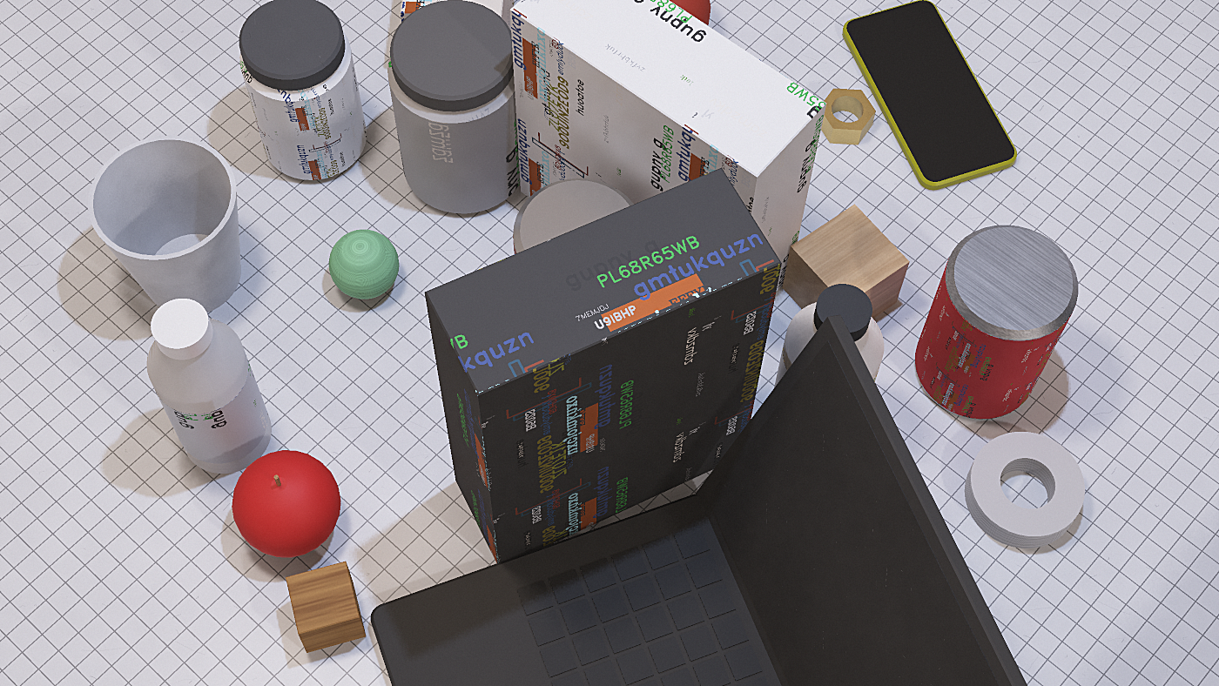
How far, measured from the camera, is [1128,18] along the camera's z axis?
1.192m

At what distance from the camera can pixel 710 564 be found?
0.990 m

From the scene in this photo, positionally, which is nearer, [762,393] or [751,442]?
[751,442]

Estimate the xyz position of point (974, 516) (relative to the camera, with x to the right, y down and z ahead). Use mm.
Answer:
(213, 101, 1015)

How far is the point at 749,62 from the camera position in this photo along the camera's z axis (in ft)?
3.088

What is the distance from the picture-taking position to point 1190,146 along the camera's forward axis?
3.752ft

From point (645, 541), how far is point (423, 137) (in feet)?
0.895

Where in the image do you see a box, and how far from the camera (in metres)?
[658,108], 0.926 metres

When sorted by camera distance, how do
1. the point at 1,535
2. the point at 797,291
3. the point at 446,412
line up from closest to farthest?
the point at 446,412 < the point at 1,535 < the point at 797,291

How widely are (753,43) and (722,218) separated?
14.32 inches

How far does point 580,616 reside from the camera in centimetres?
97.5

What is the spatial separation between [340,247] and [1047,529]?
0.449 metres

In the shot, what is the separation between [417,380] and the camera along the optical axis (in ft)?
3.466

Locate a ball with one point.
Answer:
(363, 264)

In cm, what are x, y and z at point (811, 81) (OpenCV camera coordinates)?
(13.5, -17.5, 116.4)

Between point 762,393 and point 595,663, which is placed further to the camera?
point 762,393

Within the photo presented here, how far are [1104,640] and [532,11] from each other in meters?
0.476

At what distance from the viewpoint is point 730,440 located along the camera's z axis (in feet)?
3.291

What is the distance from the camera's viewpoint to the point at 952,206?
1119 mm
